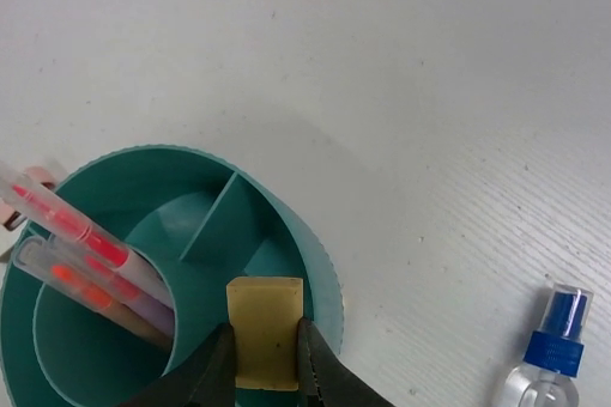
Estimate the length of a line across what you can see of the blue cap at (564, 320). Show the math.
Actual size ≈ 4.0 cm
Endpoints: (549, 370), (574, 288)
Apparent size = √((574 − 549)² + (370 − 288)²) = 86 px
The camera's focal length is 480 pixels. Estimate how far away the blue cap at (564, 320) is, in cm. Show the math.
Depth = focal length × actual size / apparent size = 480 × 4.0 / 86 = 22.3 cm
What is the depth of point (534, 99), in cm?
24.5
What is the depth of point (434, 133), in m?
0.258
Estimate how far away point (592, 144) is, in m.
0.236
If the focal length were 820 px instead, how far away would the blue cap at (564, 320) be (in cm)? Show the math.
Depth = focal length × actual size / apparent size = 820 × 4.0 / 86 = 38.1 cm
